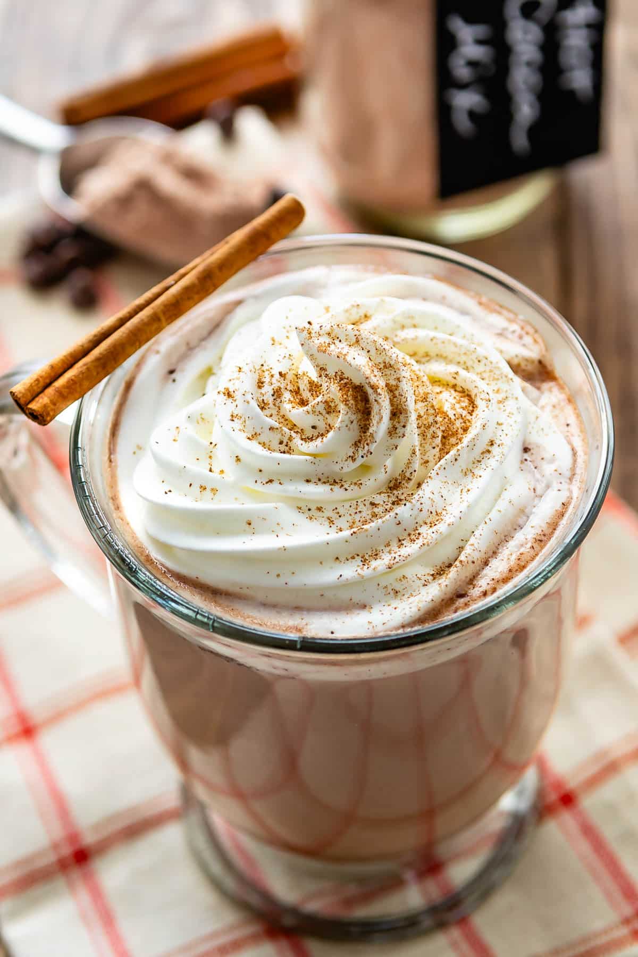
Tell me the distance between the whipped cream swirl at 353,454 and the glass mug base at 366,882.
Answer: Taking depth into account, the whipped cream swirl at 353,454 and the glass mug base at 366,882 are 11.2cm apart.
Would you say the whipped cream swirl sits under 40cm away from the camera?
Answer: yes
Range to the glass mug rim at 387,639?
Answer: The estimated depth of the glass mug rim at 387,639 from the camera is 26.8cm.
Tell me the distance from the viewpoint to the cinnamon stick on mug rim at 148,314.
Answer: Looking through the camera, the cinnamon stick on mug rim at 148,314 is about 31.2cm away.
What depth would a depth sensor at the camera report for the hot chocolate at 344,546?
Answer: The estimated depth of the hot chocolate at 344,546 from the camera is 28.2cm.
